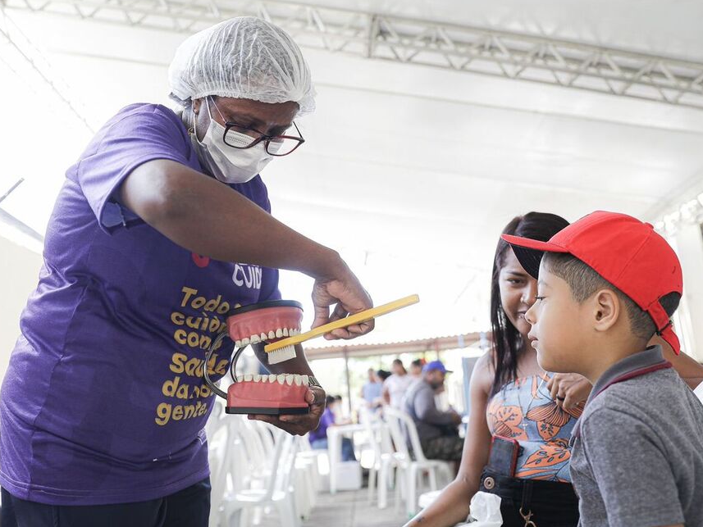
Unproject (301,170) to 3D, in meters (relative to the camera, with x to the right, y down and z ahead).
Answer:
(-0.68, -1.27, 9.48)

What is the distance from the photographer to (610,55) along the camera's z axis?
6.04 metres

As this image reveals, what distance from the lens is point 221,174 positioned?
1.30m

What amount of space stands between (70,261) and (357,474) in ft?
26.4

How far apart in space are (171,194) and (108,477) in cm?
49

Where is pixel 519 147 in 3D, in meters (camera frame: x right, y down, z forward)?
(1.89, -1.30, 7.69)

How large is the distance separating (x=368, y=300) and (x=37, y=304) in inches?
21.2

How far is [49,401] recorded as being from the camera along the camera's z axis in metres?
1.06

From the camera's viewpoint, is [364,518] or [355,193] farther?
[355,193]

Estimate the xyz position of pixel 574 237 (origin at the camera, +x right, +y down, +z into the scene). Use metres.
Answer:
(0.33, -0.04, 1.02)

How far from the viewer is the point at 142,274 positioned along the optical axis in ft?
3.58

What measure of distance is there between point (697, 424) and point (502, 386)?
79 cm

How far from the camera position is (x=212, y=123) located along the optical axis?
4.07ft

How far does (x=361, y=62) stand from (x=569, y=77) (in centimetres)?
196

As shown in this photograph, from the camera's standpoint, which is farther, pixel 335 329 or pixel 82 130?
pixel 82 130

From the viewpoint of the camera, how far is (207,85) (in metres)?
1.23

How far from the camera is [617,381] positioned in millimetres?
938

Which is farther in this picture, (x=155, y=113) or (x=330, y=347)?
(x=330, y=347)

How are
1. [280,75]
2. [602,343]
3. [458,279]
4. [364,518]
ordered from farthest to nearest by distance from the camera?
[458,279] > [364,518] > [280,75] > [602,343]

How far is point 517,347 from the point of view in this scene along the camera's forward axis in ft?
5.83

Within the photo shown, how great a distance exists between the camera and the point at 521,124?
282 inches

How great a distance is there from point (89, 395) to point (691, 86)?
643cm

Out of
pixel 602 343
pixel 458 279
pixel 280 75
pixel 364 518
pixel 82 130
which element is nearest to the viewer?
pixel 602 343
